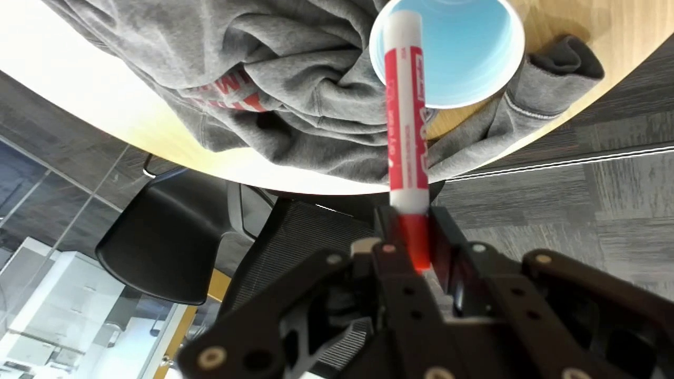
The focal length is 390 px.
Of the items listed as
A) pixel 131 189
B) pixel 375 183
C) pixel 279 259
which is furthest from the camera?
pixel 131 189

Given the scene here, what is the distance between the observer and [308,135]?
1.549ft

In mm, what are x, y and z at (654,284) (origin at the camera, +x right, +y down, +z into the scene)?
(1637, 490, 2019)

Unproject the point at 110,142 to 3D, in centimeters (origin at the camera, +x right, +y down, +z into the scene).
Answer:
(-128.0, -26.9, 215.8)

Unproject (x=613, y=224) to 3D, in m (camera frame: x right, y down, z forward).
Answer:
(1.203, 0.150, 1.707)

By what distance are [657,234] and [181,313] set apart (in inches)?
143.46

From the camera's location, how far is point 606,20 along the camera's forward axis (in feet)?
1.028

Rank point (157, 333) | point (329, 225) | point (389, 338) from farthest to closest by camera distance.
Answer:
point (157, 333) → point (329, 225) → point (389, 338)

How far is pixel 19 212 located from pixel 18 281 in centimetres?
63.3

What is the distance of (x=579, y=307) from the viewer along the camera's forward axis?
110 mm

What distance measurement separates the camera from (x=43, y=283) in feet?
11.874

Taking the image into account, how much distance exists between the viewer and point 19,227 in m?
3.662

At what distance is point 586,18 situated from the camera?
31.6 centimetres

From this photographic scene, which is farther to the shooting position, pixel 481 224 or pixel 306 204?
pixel 481 224

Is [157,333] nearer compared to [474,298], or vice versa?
[474,298]

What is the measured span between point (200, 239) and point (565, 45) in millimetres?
1568

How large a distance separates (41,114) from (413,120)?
2.583m

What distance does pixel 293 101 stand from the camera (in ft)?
1.131

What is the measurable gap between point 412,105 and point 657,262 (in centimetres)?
227.3

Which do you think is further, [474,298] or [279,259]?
[279,259]

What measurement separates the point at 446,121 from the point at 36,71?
58.8cm

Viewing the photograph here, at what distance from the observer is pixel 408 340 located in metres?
0.079

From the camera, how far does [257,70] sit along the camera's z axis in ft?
1.136
